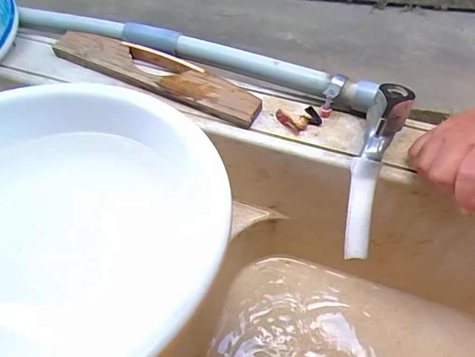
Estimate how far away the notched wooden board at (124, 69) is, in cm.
42.6
